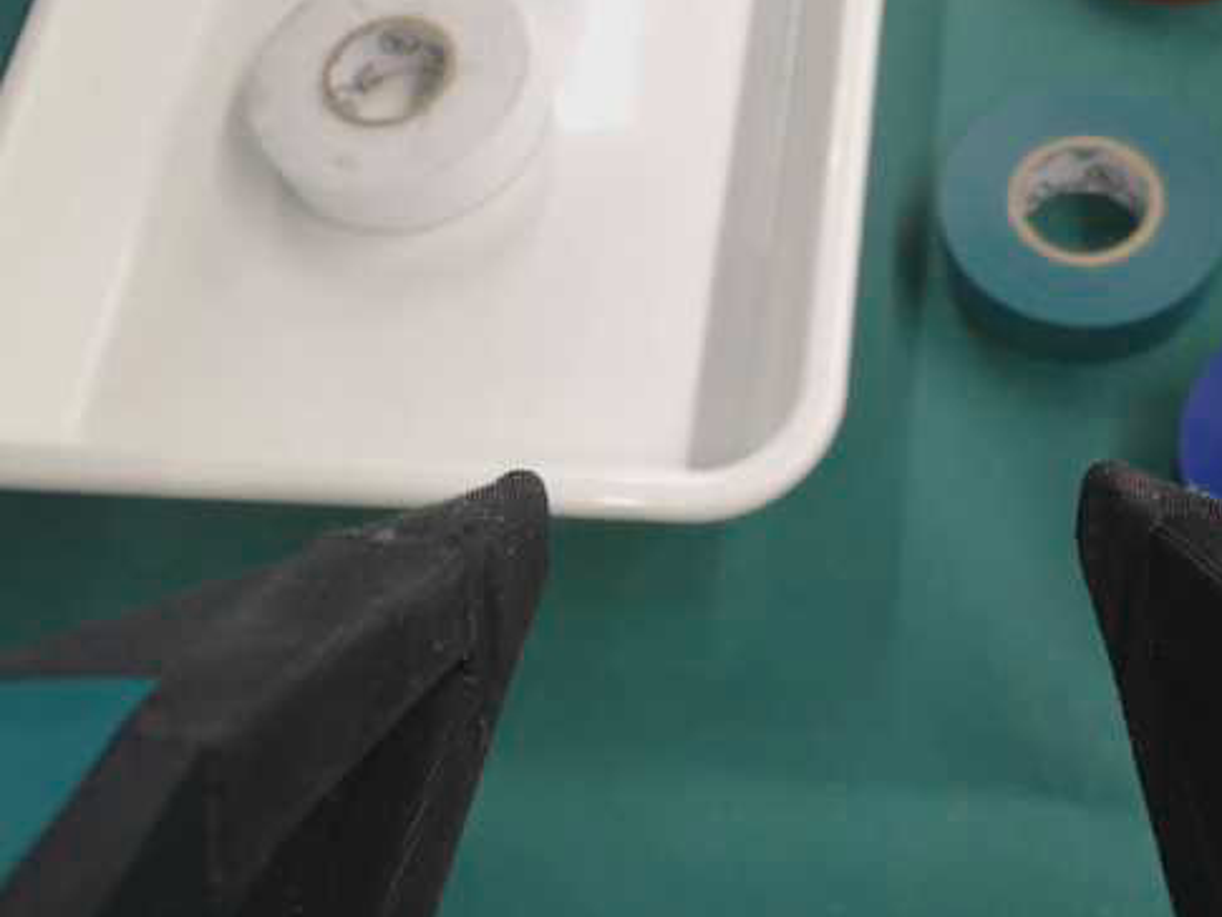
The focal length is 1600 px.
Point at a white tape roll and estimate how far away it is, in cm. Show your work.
Location: (399, 91)
Edge pixels: (283, 175), (522, 16)
Size in pixels = √((522 - 283)² + (175 - 16)²) = 287 px
Real size ≈ 7.4 cm
Distance from the camera = focal length · real size / size in pixels = 1600 · 7.4 / 287 = 41.3 cm
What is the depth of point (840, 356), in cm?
34.9
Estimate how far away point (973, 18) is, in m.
0.436
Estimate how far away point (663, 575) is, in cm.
37.4
